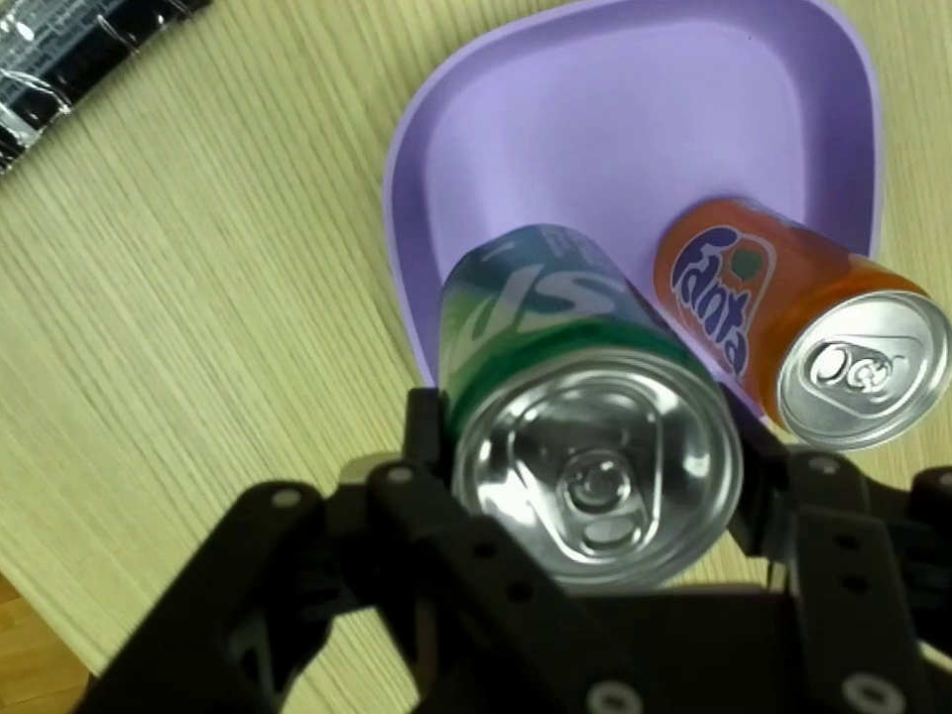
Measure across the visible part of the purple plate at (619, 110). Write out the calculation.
Real size ≈ 18.0 cm
Edge pixels: (385, 227), (875, 83)
Size in the image = √((875 − 385)² + (227 − 83)²) = 511 px
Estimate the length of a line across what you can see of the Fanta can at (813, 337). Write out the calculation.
Real size ≈ 11.1 cm
Edge pixels: (657, 255), (936, 402)
Size in the image = √((936 − 657)² + (402 − 255)²) = 315 px
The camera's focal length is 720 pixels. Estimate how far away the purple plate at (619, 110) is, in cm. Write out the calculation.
Distance from the camera = focal length × real size ÷ size in the image = 720 × 18.0 ÷ 511 = 25.4 cm
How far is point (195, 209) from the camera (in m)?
0.289
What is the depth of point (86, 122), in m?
0.272
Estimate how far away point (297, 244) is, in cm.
29.7
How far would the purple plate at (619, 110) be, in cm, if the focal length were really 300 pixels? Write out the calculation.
Distance from the camera = focal length × real size ÷ size in the image = 300 × 18.0 ÷ 511 = 10.6 cm
